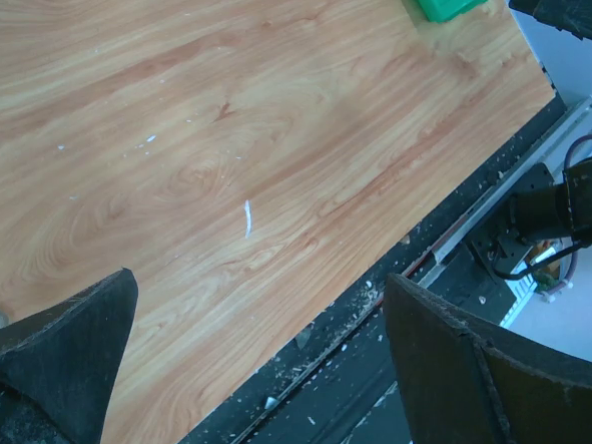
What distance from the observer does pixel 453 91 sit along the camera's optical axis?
56.2cm

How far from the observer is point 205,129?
14.93 inches

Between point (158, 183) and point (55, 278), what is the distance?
0.350ft

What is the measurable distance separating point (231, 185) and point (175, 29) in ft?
0.491

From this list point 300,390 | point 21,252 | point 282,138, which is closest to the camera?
point 21,252

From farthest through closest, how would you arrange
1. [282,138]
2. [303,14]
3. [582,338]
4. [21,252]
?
[582,338], [303,14], [282,138], [21,252]

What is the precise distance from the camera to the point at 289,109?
1.408 ft

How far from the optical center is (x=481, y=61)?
1.983 ft

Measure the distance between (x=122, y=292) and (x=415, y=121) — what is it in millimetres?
452

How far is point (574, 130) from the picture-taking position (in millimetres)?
687

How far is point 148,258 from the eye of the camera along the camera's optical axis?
0.334 metres

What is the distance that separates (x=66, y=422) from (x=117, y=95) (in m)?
0.307

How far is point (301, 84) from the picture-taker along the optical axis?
442 millimetres

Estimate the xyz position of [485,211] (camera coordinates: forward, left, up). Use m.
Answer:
(0.543, -0.228, 0.012)

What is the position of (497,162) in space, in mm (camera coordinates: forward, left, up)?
(602, -268, 79)

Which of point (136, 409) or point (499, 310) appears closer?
point (136, 409)

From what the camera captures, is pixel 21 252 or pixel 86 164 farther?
pixel 86 164

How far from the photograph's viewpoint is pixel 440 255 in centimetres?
49.3

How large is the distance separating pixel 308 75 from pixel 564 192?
11.99 inches

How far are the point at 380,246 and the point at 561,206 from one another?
0.686 ft

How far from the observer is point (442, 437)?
4.02 inches

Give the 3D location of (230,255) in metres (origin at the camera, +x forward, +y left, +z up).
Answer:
(0.370, 0.057, -0.028)

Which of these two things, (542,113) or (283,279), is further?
(542,113)
